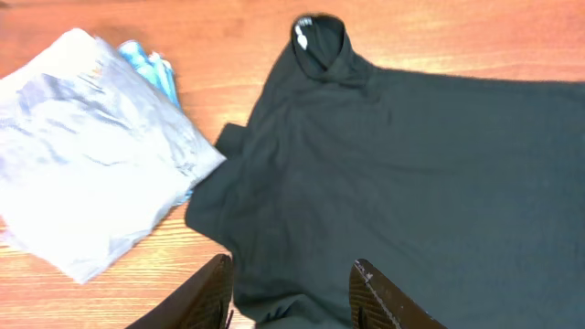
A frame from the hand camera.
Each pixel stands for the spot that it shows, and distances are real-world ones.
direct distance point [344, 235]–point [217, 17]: 42.0 cm
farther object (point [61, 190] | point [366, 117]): point [366, 117]
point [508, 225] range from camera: 45.9 cm
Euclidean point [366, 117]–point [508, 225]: 27.9 cm
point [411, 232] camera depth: 45.9 cm
